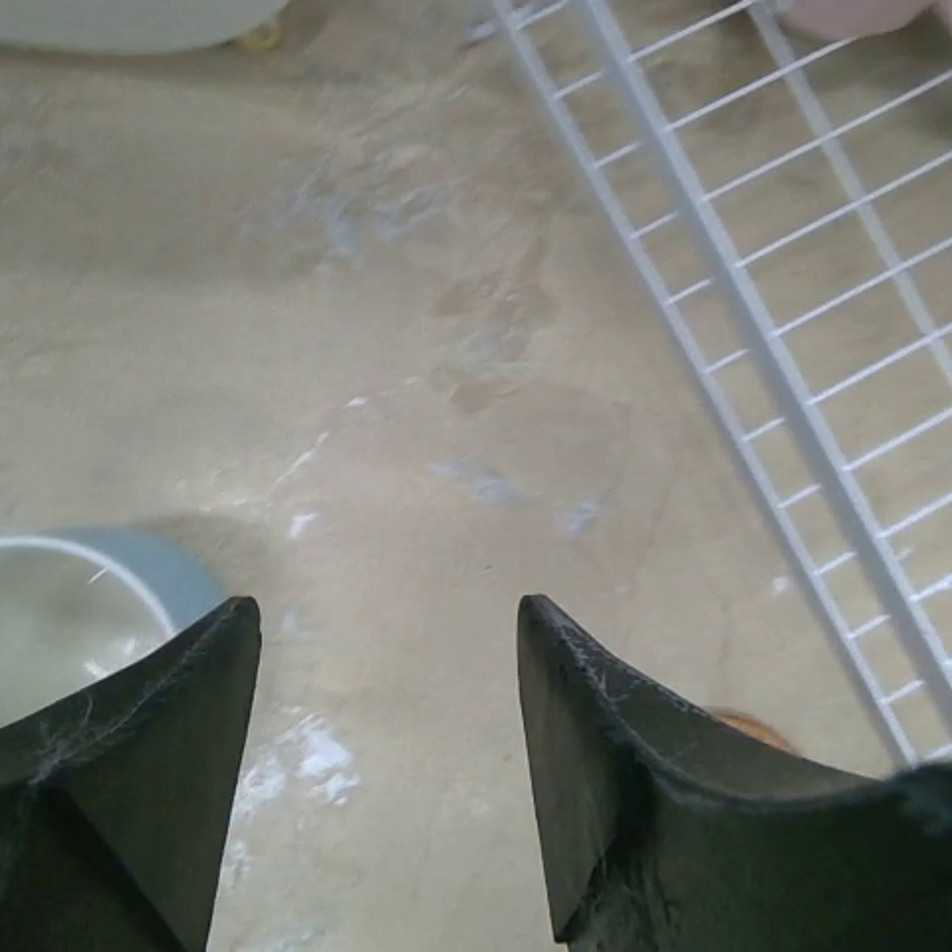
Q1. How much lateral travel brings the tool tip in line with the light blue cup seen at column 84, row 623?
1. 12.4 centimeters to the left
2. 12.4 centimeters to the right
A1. 1

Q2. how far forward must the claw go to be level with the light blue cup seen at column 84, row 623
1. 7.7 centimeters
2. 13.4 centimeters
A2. 1

